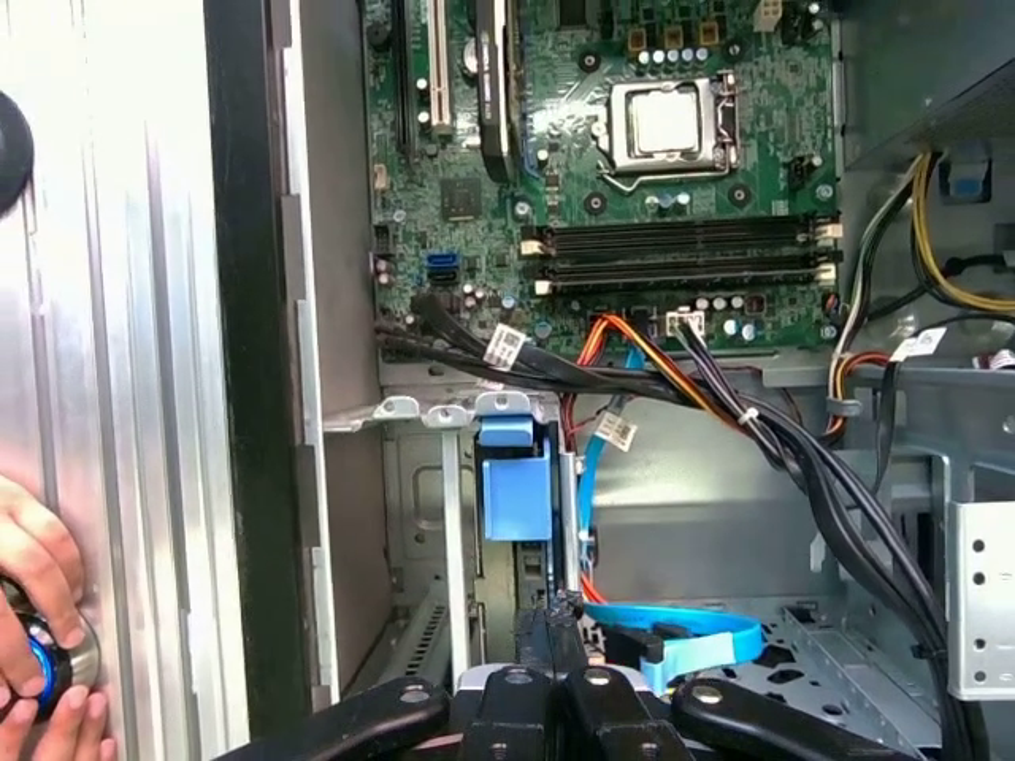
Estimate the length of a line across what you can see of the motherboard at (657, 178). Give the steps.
Actual size ~ 24.5 cm
Edge pixels: (371, 178), (836, 178)
Apparent size = 836 - 371 = 465 px
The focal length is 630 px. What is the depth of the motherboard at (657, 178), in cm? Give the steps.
Depth = focal length * actual size / apparent size = 630 * 24.5 / 465 = 33.2 cm
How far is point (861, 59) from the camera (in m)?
0.314
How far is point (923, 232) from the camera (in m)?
0.298
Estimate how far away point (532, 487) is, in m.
0.201
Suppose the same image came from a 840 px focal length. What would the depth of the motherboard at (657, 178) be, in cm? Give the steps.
Depth = focal length * actual size / apparent size = 840 * 24.5 / 465 = 44.3 cm
